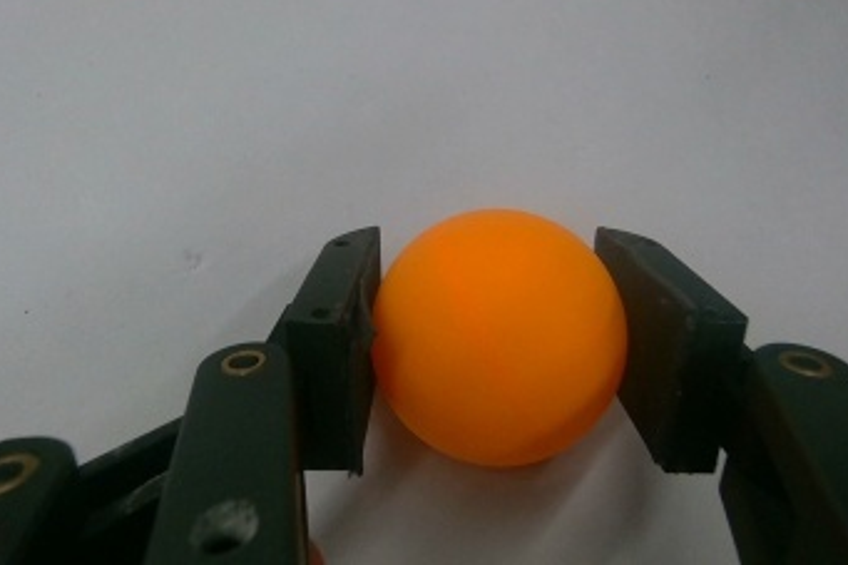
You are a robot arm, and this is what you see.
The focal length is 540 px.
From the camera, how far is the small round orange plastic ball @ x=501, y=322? 66 millimeters
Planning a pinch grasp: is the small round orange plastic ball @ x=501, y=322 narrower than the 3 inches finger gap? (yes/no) Yes
